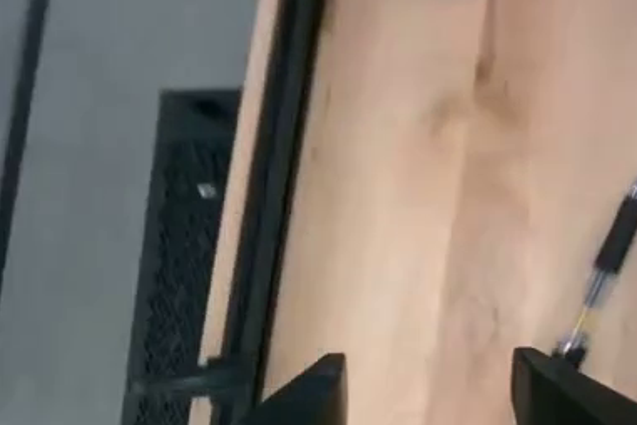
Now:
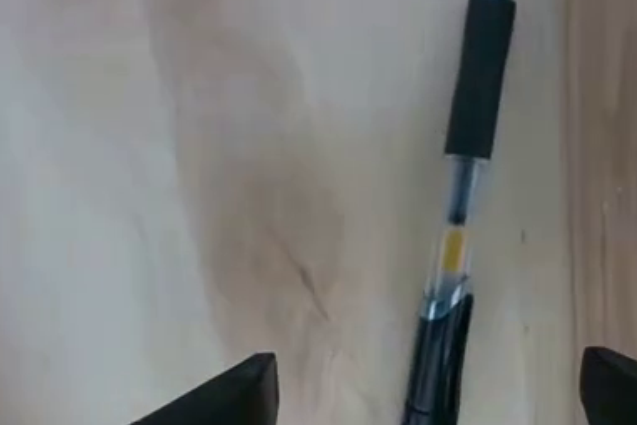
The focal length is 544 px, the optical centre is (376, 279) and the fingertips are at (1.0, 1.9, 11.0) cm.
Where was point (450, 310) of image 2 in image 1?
[570, 351]
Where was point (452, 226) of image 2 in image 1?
[587, 307]
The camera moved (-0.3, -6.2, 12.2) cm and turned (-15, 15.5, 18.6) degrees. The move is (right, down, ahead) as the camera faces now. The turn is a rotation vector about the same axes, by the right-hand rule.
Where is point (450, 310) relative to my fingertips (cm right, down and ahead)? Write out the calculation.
Match in image 1: (570, 351)
Lens distortion: small
Without the rotation = (570, 351) rotated by (15, -15.5, -18.6) degrees = (408, 170)
Shift in y = 170 - 310 = -140 px
Pixels from centre = 170 - 279 = -109 px
Depth = (focal length * move down - pixels from centre * move ahead) / shift = (544 * (-6.2) - (-109) * 12.2) / (-140) = (-3372.8 - (-1329.8)) / (-140) = -2043 / (-140) = 14.6 cm
Right of the camera = (x - centre x) * depth / focal length = (450 - 376) * 14.6 / 544 = 2.0 cm
Down from the camera = (y - centre y) * depth / focal length = (310 - 279) * 14.6 / 544 = 0.8 cm
From the fingertips = (right, down, depth) - fingertips = (2.0, 0.8, 14.6) - (1.0, 1.9, 11.0) = (1.0, -1.1, 3.6) cm
Between the fingers? no
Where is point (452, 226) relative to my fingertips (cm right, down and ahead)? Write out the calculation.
Match in image 1: (587, 307)
Lens distortion: small
Without the rotation = (587, 307) rotated by (15, -15.5, -18.6) degrees = (411, 123)
Shift in y = 123 - 226 = -103 px
Pixels from centre = 123 - 279 = -156 px
Depth = (focal length * move down - pixels from centre * move ahead) / shift = (544 * (-6.2) - (-156) * 12.2) / (-103) = (-3372.8 - (-1903.2)) / (-103) = -1469.6 / (-103) = 14.3 cm
Right of the camera = (x - centre x) * depth / focal length = (452 - 376) * 14.3 / 544 = 2.0 cm
Down from the camera = (y - centre y) * depth / focal length = (226 - 279) * 14.3 / 544 = -1.4 cm
From the fingertips = (right, down, depth) - fingertips = (2.0, -1.4, 14.3) - (1.0, 1.9, 11.0) = (1.0, -3.3, 3.3) cm
Between the fingers? no
